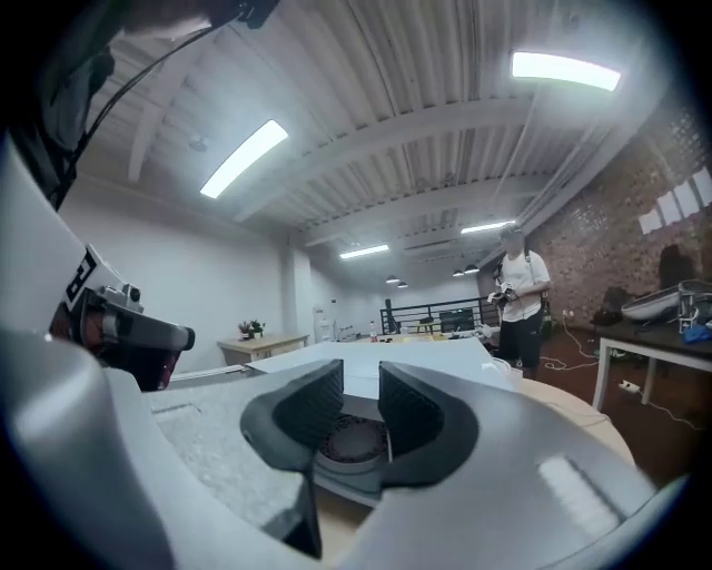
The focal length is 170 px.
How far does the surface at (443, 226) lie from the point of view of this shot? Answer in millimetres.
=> It's roughly 3905 mm from the lens.
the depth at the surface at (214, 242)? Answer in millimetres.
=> About 1960 mm from the camera.
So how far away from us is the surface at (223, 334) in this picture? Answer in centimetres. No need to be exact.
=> Looks like 193 cm.
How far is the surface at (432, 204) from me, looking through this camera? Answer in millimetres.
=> 2481 mm from the camera.
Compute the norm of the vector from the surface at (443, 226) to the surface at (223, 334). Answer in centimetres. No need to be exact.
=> About 498 cm apart.
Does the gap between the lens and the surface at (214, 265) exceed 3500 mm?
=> No.
